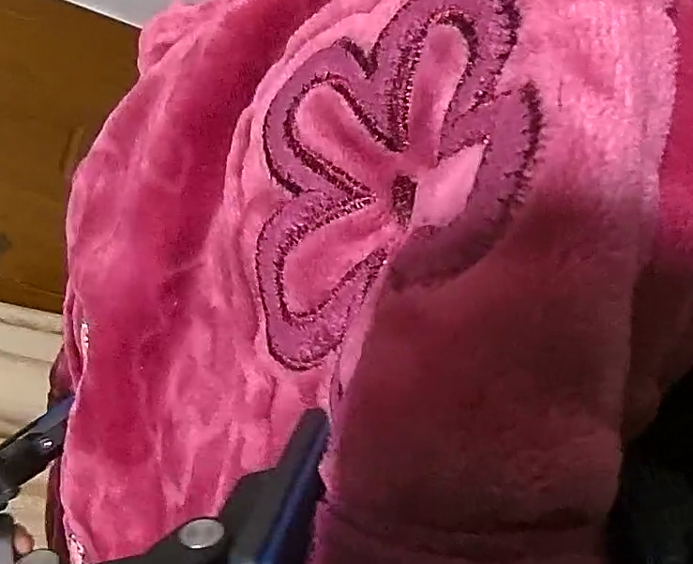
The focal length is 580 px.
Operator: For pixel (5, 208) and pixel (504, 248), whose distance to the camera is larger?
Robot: pixel (5, 208)
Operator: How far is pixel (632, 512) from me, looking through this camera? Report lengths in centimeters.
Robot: 7.7
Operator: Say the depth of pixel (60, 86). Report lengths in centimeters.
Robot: 154.0
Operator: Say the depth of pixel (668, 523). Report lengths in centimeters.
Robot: 7.3
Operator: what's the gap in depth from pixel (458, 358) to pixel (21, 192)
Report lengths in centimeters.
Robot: 133.1
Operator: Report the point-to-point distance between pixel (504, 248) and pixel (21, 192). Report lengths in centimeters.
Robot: 164.0
